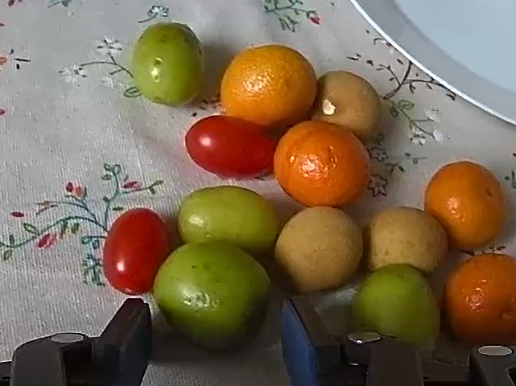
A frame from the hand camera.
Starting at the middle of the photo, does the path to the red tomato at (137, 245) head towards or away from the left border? Towards.
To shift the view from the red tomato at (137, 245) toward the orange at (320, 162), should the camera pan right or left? Right.
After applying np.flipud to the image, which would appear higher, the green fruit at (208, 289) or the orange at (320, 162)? The green fruit.
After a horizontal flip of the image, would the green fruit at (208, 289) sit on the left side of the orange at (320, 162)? No.
